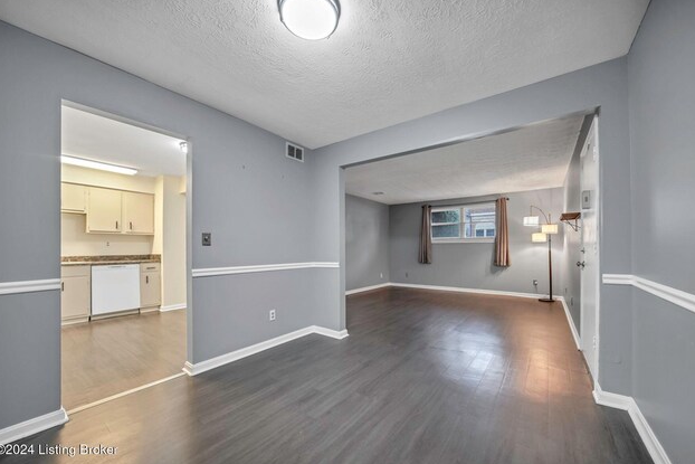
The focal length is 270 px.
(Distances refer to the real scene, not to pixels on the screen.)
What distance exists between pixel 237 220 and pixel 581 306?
12.8 feet

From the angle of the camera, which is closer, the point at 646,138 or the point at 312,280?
the point at 646,138

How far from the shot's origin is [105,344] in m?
3.23

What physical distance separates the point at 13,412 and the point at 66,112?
2545 mm

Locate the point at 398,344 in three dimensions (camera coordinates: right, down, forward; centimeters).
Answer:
(61, 134, 316)

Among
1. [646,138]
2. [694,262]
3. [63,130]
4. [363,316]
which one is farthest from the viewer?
[363,316]

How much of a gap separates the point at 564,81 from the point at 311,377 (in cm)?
322

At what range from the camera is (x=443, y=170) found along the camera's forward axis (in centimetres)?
450

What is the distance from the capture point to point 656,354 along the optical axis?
1.46 meters

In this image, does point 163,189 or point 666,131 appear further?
point 163,189

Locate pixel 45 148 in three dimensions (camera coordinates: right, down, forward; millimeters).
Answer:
(-1984, -549, 1777)

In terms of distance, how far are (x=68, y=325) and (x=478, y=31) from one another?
610 centimetres

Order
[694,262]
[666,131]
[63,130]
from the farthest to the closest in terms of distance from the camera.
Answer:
[63,130] > [666,131] > [694,262]

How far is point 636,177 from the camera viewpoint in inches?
69.0

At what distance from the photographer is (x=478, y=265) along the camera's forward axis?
6741 millimetres

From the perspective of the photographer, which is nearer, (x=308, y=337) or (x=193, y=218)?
(x=193, y=218)

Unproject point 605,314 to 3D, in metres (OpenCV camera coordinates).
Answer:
(1.90, 0.61, 1.94)

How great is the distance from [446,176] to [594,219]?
2819 mm

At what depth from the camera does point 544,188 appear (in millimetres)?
5927

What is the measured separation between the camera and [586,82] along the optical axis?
6.54 feet

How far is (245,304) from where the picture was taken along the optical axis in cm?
288

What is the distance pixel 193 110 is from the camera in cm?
252

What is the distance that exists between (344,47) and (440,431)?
8.45 feet
